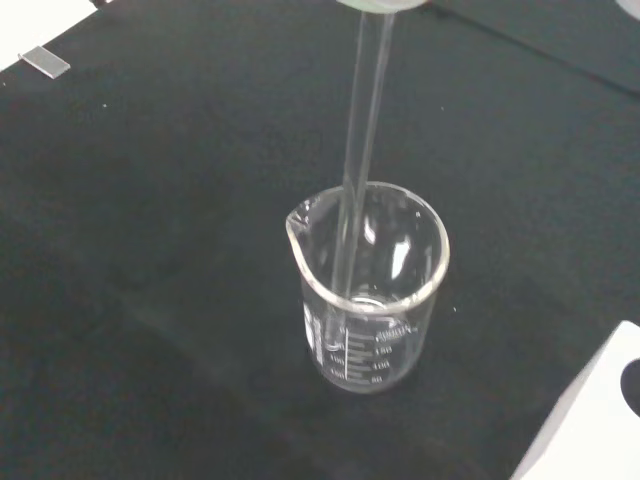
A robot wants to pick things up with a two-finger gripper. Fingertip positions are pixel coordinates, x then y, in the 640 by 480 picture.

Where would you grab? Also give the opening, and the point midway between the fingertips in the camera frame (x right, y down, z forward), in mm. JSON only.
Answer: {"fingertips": [[269, 267], [458, 282]], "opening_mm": 90, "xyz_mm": [19, 16, 291]}

